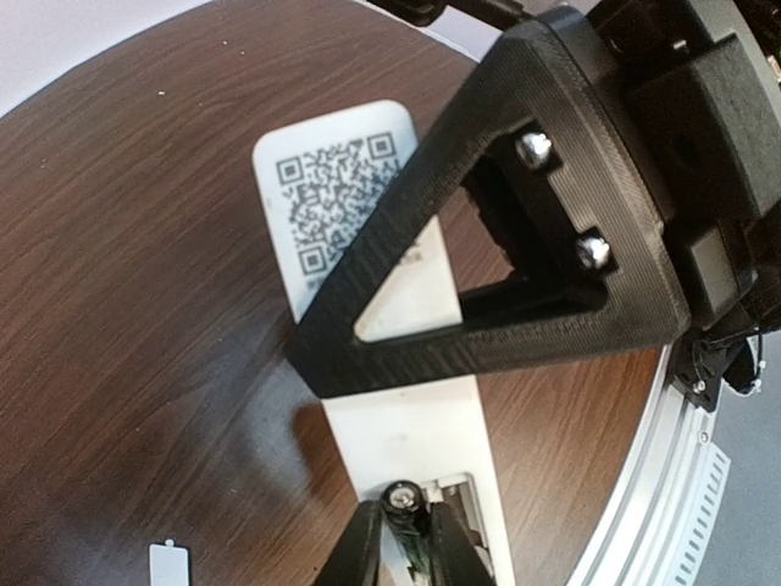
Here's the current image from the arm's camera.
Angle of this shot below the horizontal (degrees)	61
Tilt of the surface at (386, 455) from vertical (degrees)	53
